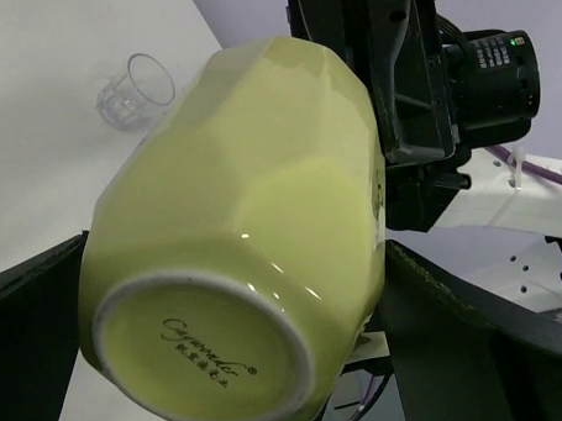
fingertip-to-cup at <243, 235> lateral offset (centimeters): right by 0.4
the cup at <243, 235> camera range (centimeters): 8.9
